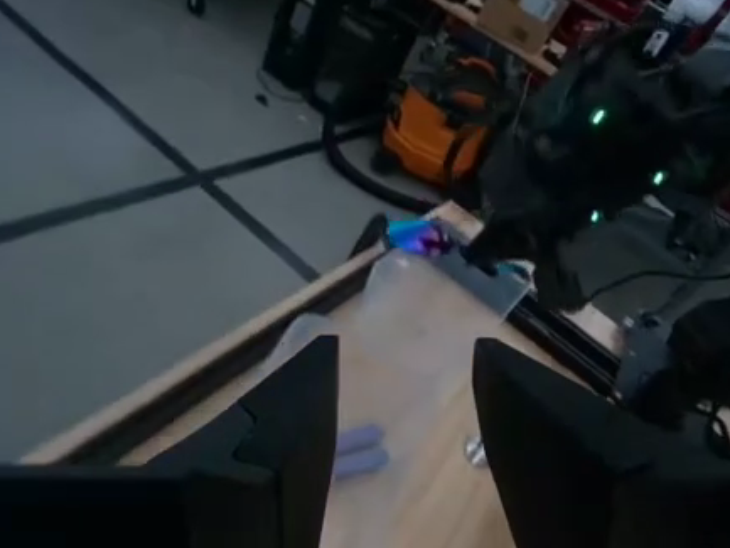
the spot at pixel <53, 105> depth from viewpoint: 2.07 m
the spot at pixel <375, 51> depth estimate: 2.73 m
camera distance the spot at pixel <93, 68> minus the spot at pixel <685, 380>: 1.74 m
farther from camera (the spot at pixel <346, 198> vs the spot at pixel <693, 209>): the spot at pixel <693, 209>
estimated depth of the spot at pixel <366, 27>: 2.69 m
the spot at pixel <366, 27> ↔ the spot at pixel <685, 380> distance: 2.48 m
line length the spot at pixel <693, 209> to the spot at pixel <53, 105>: 3.24 m
